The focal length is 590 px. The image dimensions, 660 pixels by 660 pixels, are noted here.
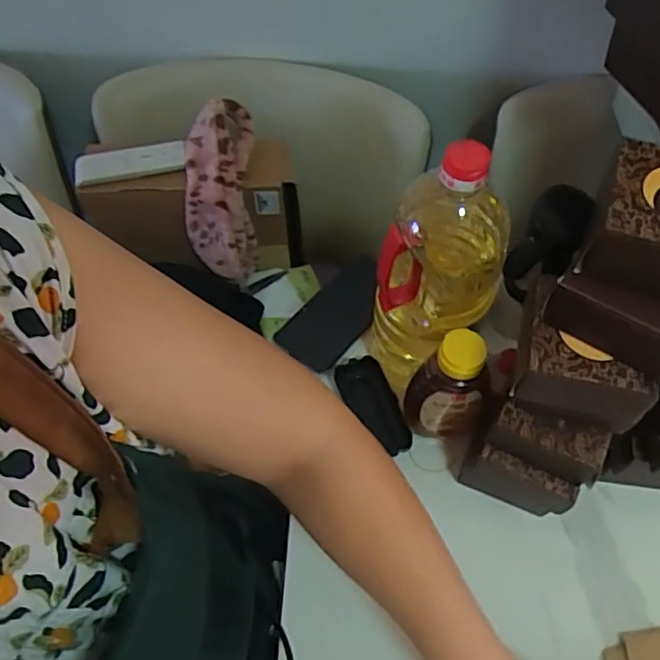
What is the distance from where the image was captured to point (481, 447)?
53.8 cm

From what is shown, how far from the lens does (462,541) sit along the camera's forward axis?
0.58 metres

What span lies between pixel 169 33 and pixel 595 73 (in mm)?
561

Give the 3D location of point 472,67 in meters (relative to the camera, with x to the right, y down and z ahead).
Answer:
(0.186, -0.341, 0.774)

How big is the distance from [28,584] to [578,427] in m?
0.40

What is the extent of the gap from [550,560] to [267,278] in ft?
1.57

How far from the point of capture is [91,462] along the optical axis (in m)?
0.28

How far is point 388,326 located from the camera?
0.59 meters

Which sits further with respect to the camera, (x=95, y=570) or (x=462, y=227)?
(x=462, y=227)

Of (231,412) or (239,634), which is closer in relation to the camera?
(231,412)

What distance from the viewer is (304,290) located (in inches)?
32.41

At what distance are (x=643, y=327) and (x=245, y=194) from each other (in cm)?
50.6

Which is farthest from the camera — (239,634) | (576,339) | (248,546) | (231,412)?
(248,546)

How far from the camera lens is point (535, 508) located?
0.57 m

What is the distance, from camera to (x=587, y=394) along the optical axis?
0.42 metres

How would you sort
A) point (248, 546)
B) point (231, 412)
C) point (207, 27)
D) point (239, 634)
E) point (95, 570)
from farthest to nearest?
point (207, 27) → point (248, 546) → point (239, 634) → point (231, 412) → point (95, 570)

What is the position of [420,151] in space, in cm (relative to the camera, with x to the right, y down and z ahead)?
(11.9, -23.6, 78.6)

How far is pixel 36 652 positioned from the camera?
278 millimetres

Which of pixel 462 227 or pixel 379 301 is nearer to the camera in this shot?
pixel 462 227

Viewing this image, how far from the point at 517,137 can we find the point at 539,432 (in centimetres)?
51.3

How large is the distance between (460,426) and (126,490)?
0.38 meters

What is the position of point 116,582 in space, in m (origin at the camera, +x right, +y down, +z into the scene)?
(-0.104, 0.122, 0.288)

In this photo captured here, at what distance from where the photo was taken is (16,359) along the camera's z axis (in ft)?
0.80
